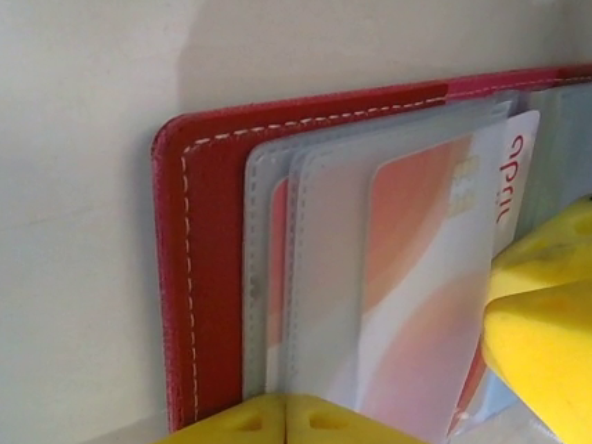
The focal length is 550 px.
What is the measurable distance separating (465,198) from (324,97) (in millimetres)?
40

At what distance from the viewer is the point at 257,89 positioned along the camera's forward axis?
0.076m

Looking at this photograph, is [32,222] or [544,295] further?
[544,295]

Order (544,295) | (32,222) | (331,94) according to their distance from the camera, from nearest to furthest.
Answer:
(32,222), (331,94), (544,295)

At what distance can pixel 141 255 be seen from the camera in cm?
7.3

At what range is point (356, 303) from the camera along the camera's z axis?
0.312ft

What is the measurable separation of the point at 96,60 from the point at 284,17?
0.090ft

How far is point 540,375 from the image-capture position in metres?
0.103

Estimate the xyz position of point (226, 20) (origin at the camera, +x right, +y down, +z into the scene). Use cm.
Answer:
(-0.9, -2.6, 6.9)

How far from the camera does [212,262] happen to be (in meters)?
0.074

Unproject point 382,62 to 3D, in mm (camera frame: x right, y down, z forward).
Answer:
(14, -26, 90)

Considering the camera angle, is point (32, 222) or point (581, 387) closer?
point (32, 222)

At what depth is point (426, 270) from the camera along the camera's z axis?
10.6 centimetres

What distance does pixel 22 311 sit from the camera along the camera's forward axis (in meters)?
0.065

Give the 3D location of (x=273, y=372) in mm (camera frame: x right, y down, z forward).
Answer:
(-4, 24, 88)

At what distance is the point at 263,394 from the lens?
0.089 m

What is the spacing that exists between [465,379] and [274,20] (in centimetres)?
9.8

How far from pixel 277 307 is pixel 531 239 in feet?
0.240

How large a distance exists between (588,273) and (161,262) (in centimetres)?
9.2

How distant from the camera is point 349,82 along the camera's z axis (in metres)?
0.087

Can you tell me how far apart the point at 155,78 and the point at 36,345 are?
37mm

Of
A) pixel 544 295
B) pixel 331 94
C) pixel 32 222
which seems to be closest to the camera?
pixel 32 222

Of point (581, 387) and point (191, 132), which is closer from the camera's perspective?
point (191, 132)
